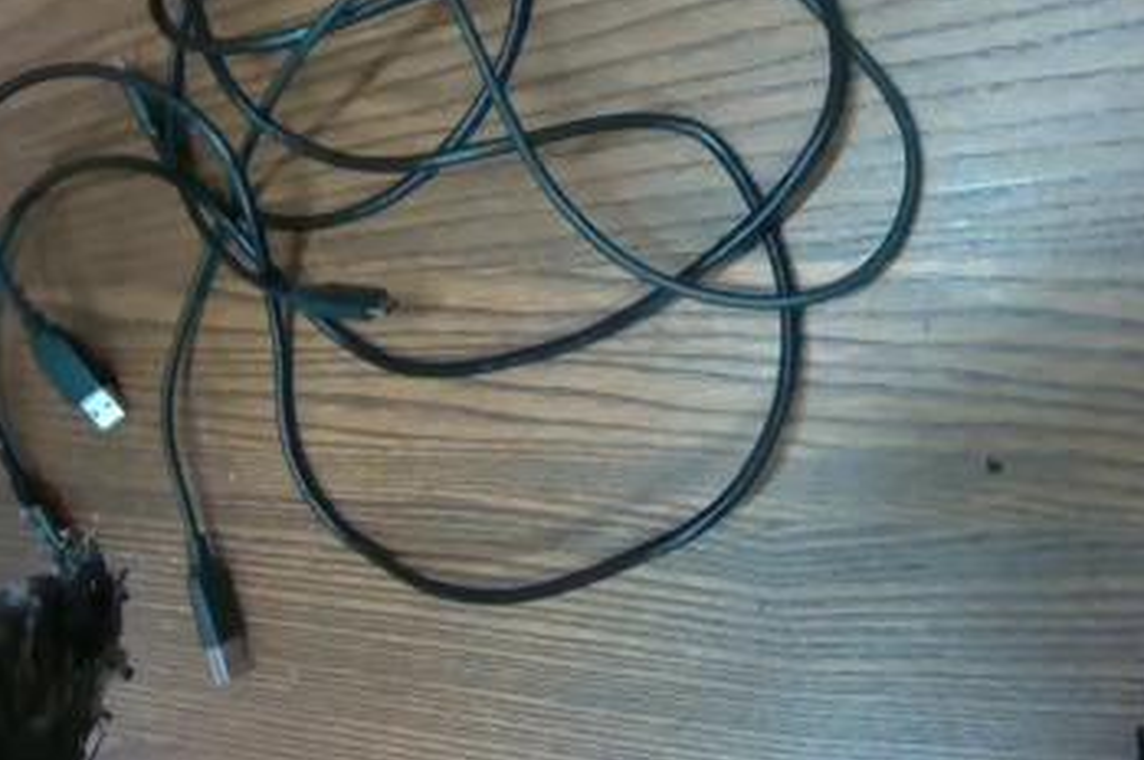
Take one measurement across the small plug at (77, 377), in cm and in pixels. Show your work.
Real span ≈ 4.4 cm
Edges: (33, 333), (119, 419)
Span in pixels = sqrt((119 - 33)^2 + (419 - 333)^2) = 122 px
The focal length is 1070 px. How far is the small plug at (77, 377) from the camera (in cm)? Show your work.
Distance = focal length * real span / span in pixels = 1070 * 4.4 / 122 = 38.6 cm
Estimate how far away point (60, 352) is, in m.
0.377
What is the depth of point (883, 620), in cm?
29.1
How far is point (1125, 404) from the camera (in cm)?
27.1
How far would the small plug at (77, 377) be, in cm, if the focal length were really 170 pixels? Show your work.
Distance = focal length * real span / span in pixels = 170 * 4.4 / 122 = 6.1 cm
